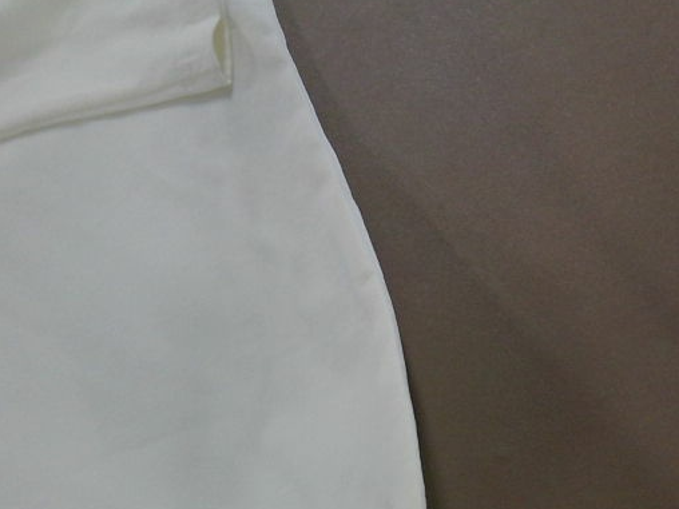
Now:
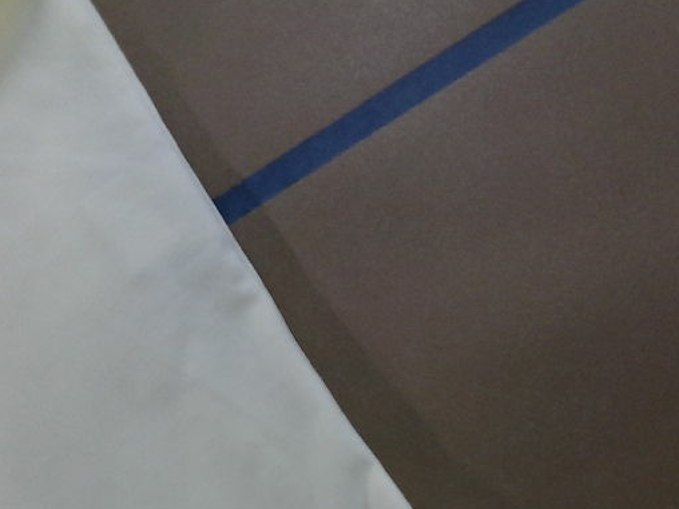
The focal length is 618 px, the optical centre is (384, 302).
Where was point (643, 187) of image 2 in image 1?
out of view
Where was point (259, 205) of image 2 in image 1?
out of view
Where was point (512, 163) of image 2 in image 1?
out of view
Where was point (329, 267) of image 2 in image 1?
out of view
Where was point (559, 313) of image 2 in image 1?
out of view
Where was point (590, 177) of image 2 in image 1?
out of view
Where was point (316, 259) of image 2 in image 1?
out of view
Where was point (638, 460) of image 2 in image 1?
out of view
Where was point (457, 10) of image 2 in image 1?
out of view
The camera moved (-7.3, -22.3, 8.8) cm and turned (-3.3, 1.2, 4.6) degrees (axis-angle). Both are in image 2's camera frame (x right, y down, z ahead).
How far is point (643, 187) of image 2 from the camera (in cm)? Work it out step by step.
In image 1: out of view, so can't triangulate
Depth ≈ 17.0 cm
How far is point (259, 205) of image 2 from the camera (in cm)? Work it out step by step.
In image 1: out of view, so can't triangulate
Depth ≈ 19.1 cm
